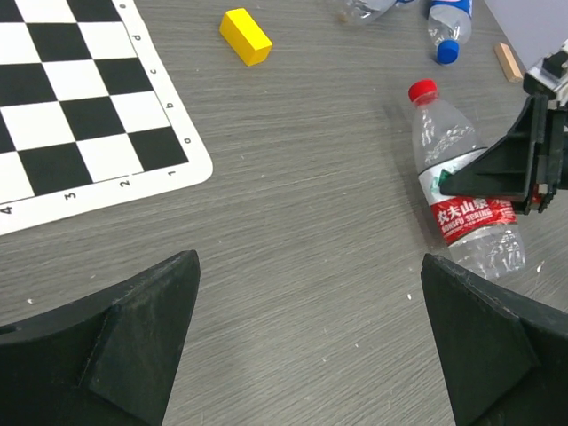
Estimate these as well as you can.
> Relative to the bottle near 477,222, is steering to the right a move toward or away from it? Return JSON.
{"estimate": "toward"}
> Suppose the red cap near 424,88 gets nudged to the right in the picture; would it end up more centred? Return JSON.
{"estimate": "no"}
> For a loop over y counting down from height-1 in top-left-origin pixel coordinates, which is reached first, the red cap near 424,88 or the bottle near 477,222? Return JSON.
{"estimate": "the bottle"}
